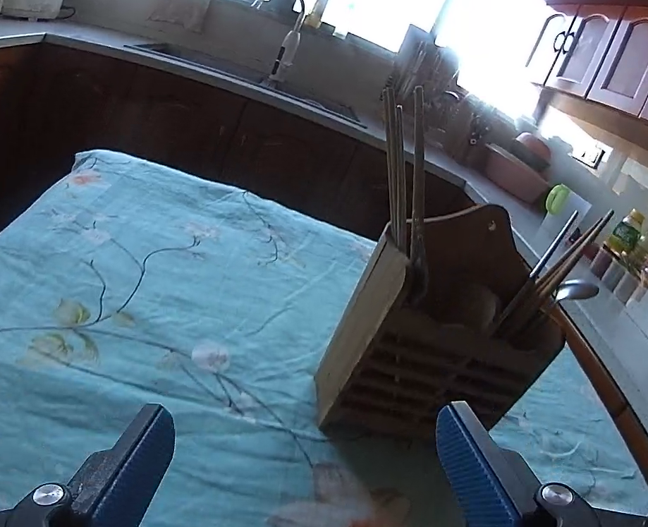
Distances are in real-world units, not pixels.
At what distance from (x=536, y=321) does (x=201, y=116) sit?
1.122 meters

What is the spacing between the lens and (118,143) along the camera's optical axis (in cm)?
118.9

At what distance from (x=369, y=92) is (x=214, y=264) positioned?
1420 millimetres

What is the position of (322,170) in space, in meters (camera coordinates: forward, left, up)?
(1.283, 0.003, 0.278)

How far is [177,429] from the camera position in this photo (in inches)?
9.59

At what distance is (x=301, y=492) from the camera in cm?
24.3

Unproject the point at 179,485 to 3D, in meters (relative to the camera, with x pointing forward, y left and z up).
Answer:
(0.212, 0.080, -0.123)

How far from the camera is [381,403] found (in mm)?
290

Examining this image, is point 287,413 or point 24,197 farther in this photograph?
point 24,197

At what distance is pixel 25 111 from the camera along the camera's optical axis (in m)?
1.096

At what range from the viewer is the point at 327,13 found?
1563 mm

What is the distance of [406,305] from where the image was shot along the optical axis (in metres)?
0.253

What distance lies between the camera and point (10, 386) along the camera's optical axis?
205mm

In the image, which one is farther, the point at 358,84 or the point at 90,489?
the point at 358,84

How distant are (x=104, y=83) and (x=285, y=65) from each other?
26.34 inches

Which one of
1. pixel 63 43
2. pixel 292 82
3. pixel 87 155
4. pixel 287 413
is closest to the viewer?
pixel 287 413

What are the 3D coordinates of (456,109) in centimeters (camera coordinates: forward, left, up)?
(153.3, -50.5, 58.7)

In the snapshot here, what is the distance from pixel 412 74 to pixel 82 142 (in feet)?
3.781

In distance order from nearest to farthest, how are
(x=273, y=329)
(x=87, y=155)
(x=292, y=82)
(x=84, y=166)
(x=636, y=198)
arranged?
(x=273, y=329) < (x=84, y=166) < (x=87, y=155) < (x=636, y=198) < (x=292, y=82)

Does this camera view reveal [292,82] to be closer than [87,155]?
No

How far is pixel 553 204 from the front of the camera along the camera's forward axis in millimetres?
1230

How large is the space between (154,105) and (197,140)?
0.170 meters

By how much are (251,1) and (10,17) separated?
0.956 metres
